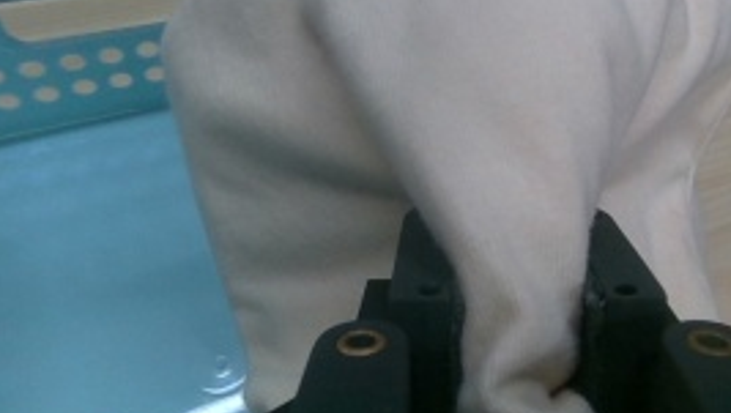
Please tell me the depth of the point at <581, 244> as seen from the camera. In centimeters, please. It's about 8.3 centimeters away.
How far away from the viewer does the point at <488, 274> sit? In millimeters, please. I'd say 79 millimeters.
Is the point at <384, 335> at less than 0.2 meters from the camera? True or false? true
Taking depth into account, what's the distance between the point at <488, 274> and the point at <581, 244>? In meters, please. I'd say 0.015 meters.
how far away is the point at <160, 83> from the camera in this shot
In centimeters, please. It's about 29.6 centimeters away.
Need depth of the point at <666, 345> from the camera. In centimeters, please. Approximately 6.7 centimeters.
